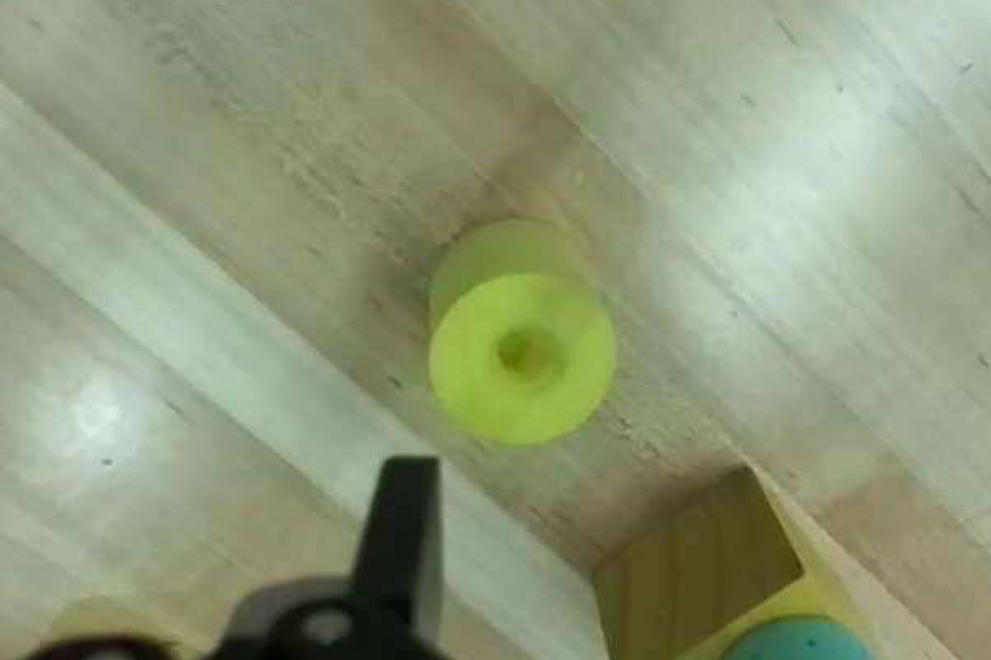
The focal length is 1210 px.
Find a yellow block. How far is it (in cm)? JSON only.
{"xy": [718, 576], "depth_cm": 27.2}
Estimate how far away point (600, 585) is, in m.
0.303
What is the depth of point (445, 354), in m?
0.238
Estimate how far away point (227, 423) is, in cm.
28.2
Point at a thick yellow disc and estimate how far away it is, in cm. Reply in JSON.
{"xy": [521, 321], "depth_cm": 23.7}
